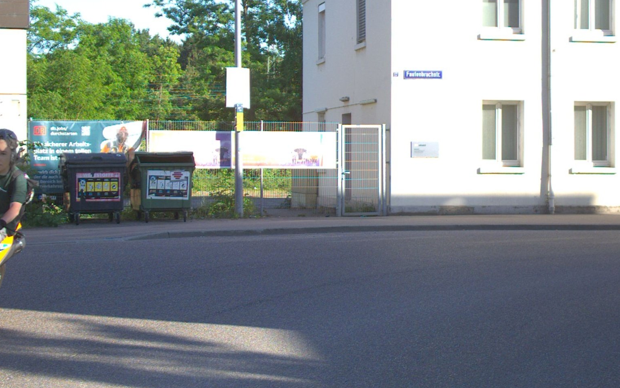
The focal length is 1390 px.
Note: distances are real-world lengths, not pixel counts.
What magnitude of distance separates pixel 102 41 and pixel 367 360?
52.5 m

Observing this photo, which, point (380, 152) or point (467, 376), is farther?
point (380, 152)

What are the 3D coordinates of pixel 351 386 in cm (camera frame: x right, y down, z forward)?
(28, 129, 938)

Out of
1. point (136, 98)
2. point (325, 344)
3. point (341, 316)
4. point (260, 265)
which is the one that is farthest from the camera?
point (136, 98)

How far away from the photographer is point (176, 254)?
20.0m

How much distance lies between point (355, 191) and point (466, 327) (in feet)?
59.6

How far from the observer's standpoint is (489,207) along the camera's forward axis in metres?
31.5

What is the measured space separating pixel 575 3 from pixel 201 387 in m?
24.2

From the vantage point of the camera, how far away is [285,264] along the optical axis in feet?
61.9

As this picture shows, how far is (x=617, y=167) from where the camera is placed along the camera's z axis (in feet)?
106

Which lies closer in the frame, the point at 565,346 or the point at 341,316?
the point at 565,346

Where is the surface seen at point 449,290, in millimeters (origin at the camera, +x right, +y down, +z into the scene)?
(1619, 1104, 16057)

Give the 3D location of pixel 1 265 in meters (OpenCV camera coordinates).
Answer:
(-2.75, 0.63, 12.35)

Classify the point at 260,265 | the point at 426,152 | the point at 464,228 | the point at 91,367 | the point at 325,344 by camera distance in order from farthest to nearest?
the point at 426,152 > the point at 464,228 > the point at 260,265 > the point at 325,344 > the point at 91,367

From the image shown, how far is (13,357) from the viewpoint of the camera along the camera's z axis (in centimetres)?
1023

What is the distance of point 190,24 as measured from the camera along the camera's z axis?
226 ft

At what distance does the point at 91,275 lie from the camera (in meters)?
16.4

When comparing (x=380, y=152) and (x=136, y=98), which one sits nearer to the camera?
(x=380, y=152)

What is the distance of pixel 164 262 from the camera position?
1851 centimetres

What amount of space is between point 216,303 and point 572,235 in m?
14.7

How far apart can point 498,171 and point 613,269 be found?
12.4m

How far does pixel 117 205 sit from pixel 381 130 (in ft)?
21.2

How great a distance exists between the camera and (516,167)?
31882mm
